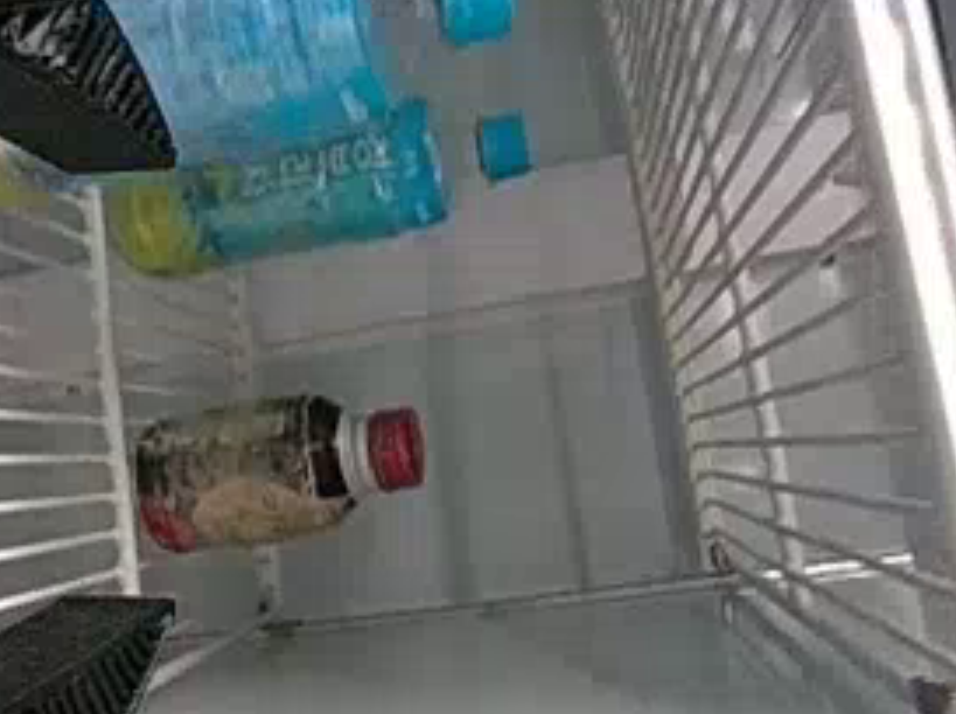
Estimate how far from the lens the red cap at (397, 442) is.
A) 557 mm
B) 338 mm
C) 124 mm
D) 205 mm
B
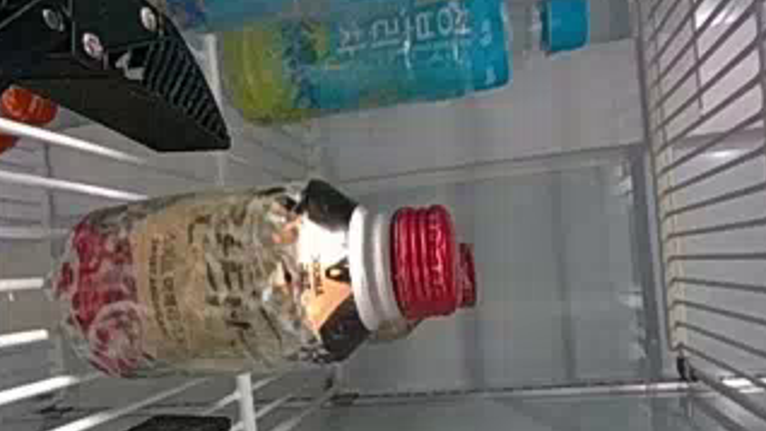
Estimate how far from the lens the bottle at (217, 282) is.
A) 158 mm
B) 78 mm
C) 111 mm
A
